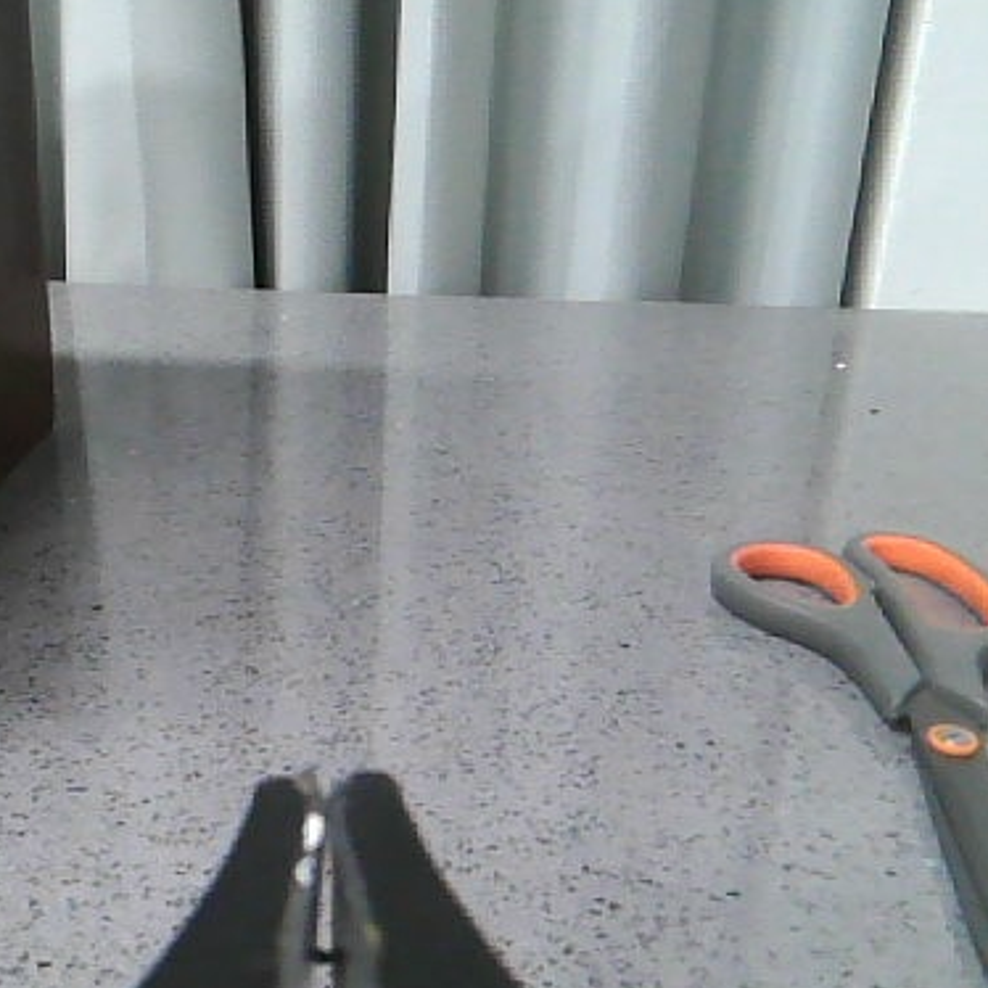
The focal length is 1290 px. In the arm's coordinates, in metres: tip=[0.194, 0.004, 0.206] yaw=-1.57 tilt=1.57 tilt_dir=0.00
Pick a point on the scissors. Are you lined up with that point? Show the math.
Scissors: at (931, 704)
Going straight down, the gripper lands: below the image
Gap right in the image ≈ 0.141 m
Gap up in the image ≈ 0.176 m
Image right, in the arm's axes = (cos(yaw), sin(yaw)) = (cos(-1.57), sin(-1.57)) = (0.001, -1.000)
Image up, in the arm's axes = (-sin(yaw), cos(yaw)) = (1.000, 0.001)
Move = gap right × image right + gap up × image up = 0.141 × (0.001, -1.000) + 0.176 × (1.000, 0.001) = (0.176, -0.141) m
Target = tip + move = (0.194, 0.004) + (0.176, -0.141) = (0.370, -0.137) m
Distance to move = √(0.176² + (-0.141)²) = 0.226 m
Lined up (within 0.02 m)? 0.226 ≥ 0.02, so no
